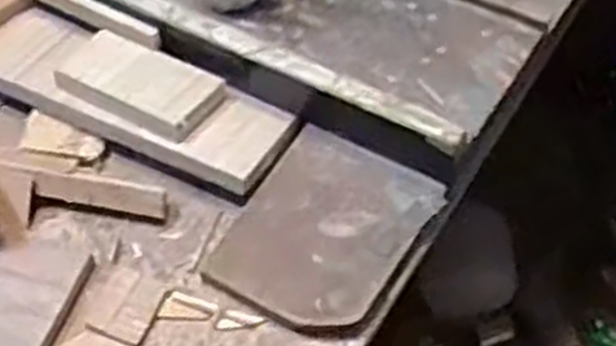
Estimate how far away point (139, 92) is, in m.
0.62
